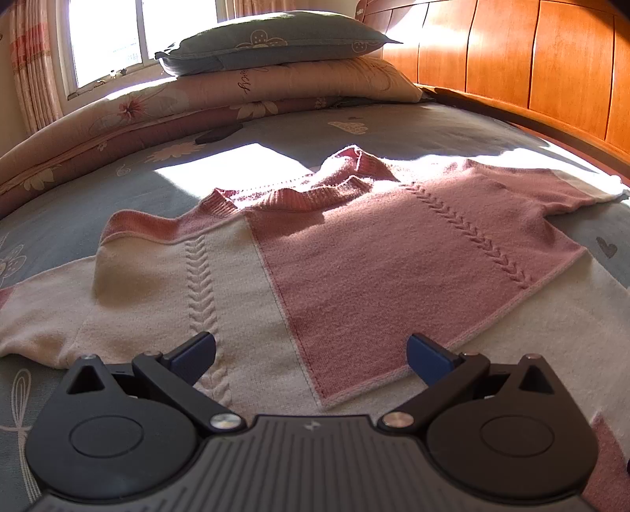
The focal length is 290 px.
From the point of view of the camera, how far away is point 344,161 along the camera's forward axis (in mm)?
351

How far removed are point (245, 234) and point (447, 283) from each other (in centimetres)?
17.7

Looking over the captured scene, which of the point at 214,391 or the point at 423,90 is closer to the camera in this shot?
the point at 214,391

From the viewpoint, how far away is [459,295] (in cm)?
18.4

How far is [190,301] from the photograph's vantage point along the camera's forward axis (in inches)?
8.07

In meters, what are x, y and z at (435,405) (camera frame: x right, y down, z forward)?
(0.031, 0.035, 0.064)

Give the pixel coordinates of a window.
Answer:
[130, 35]

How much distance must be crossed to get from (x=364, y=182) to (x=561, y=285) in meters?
0.23

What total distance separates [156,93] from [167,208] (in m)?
0.55

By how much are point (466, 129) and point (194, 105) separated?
27.96 inches

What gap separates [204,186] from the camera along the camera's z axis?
0.39 metres

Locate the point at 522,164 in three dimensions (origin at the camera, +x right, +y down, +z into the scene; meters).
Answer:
(0.373, -0.179, 0.398)

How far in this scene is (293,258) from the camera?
0.24 metres

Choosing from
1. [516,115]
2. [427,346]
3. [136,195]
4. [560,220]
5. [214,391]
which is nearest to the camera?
[427,346]

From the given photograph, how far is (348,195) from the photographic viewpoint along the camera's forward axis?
30.5cm

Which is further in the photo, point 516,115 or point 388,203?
point 516,115

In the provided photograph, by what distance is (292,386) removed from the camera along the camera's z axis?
0.484 ft

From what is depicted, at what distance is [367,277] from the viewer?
20.8cm
